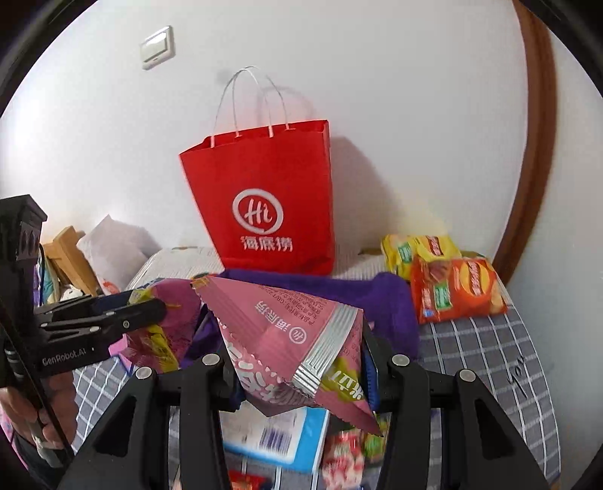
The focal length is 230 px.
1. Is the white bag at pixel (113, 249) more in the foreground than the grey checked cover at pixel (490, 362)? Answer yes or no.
No
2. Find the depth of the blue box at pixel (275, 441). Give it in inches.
Maybe 7 in.
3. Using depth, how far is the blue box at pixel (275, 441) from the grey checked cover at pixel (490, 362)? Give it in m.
Roughly 0.33 m.
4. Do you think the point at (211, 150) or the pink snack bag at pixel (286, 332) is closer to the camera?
The pink snack bag at pixel (286, 332), it seems.
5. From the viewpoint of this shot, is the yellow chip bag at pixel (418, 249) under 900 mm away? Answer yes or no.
Yes
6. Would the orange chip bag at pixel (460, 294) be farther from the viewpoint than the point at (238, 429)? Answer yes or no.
Yes
